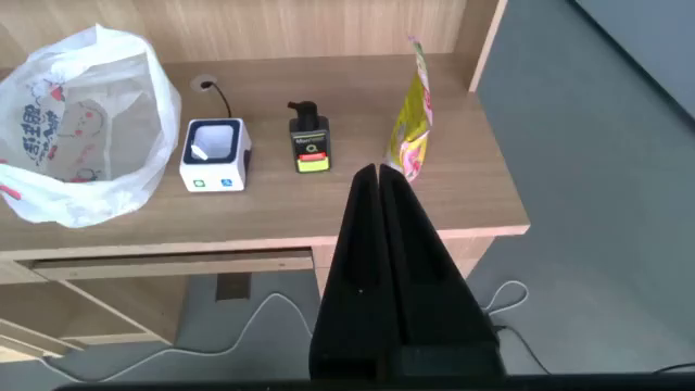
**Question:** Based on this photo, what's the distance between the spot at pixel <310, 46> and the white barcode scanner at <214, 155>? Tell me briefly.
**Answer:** Somewhere around 34.7 centimetres.

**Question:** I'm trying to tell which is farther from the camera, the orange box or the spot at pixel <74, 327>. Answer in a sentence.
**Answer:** I don't see an orange box.

